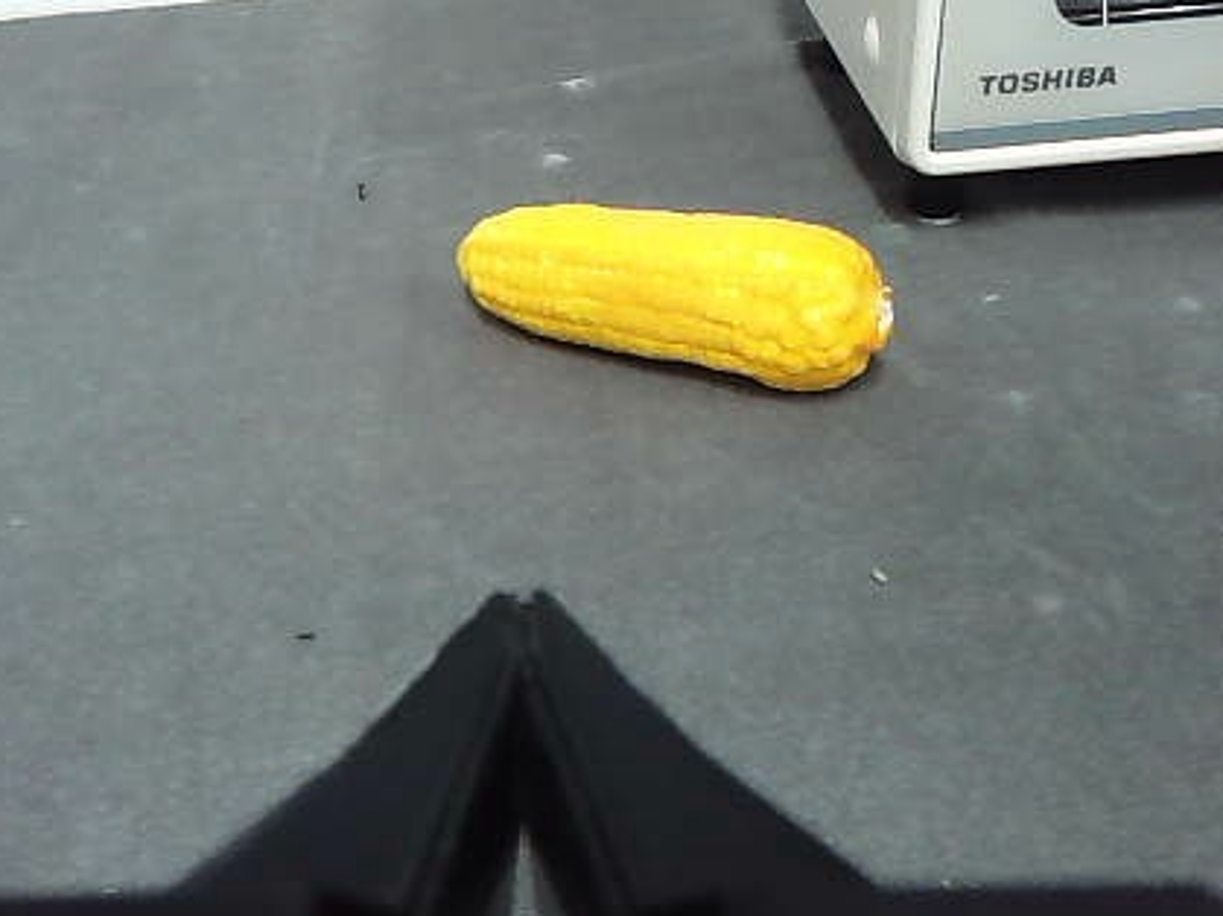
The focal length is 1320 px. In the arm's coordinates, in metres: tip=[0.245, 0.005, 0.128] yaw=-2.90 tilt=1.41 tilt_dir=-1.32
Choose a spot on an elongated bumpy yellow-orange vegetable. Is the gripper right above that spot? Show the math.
Elongated bumpy yellow-orange vegetable: pixel (777, 301)
Spot straight below the gripper: below the image
Offset right in the image ≈ 0.062 m
Offset up in the image ≈ 0.218 m
Image right, in the arm's axes = (cos(yaw), sin(yaw)) = (cos(-2.90), sin(-2.90)) = (-0.971, -0.239)
Image up, in the arm's axes = (-sin(yaw), cos(yaw)) = (0.239, -0.971)
Move = offset right × image right + offset up × image up = 0.062 × (-0.971, -0.239) + 0.218 × (0.239, -0.971) = (-0.008, -0.226) m
Goal = tip + move = (0.245, 0.005) + (-0.008, -0.226) = (0.237, -0.221) m
Distance to move = √((-0.008)² + (-0.226)²) = 0.226 m
Lined up (within 0.02 m)? 0.226 ≥ 0.02, so no
